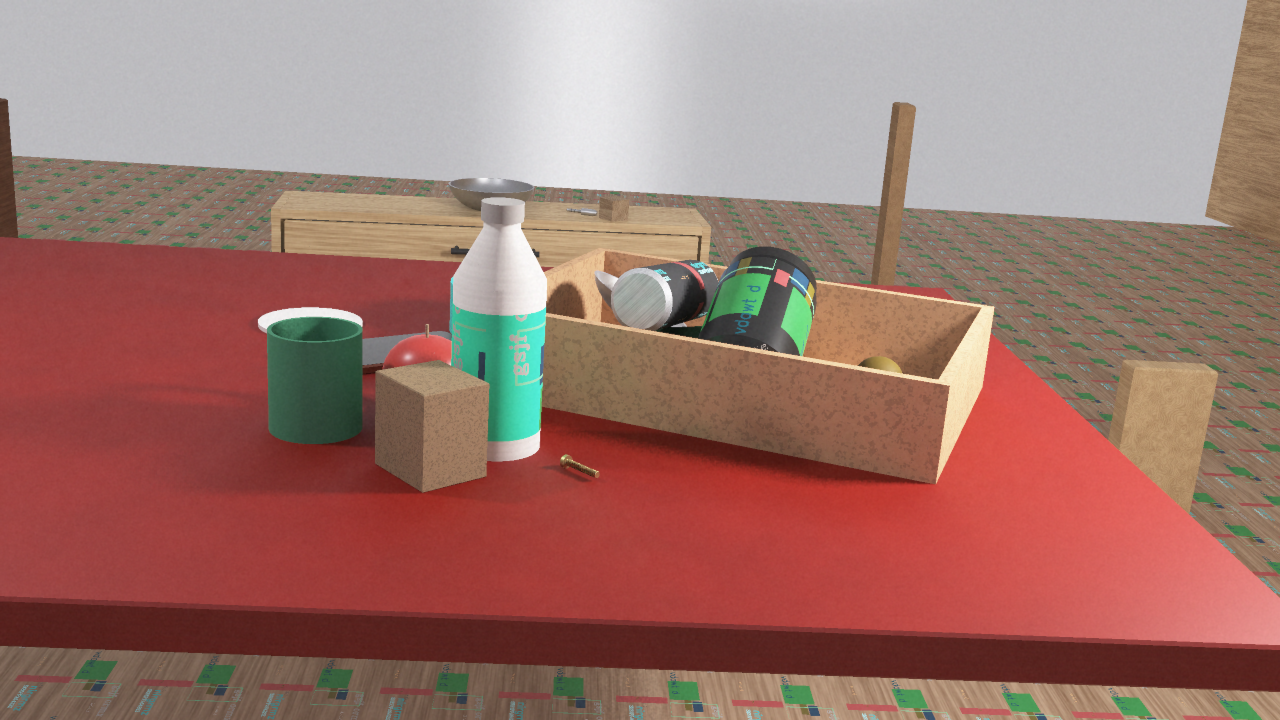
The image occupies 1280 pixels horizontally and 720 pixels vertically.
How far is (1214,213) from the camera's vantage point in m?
5.92

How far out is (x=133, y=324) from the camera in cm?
117.8

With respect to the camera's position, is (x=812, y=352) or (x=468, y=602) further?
(x=812, y=352)

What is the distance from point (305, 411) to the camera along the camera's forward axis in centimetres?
91.9

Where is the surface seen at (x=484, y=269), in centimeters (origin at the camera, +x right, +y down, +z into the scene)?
(-10.6, -6.2, 88.6)

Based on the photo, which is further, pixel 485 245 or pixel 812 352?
pixel 812 352

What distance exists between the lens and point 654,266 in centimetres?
105.9

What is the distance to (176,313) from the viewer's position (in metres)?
1.22

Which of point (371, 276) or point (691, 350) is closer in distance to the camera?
point (691, 350)

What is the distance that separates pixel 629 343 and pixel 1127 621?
0.41m

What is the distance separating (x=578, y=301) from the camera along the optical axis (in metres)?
1.22

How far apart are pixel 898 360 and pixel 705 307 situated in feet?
0.63

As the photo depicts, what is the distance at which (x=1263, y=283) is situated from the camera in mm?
4639

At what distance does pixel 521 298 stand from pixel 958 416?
35.9cm

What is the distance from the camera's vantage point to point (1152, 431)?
2.40 metres

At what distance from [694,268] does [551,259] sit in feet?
4.26

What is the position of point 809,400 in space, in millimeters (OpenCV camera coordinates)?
(125, 30, 952)
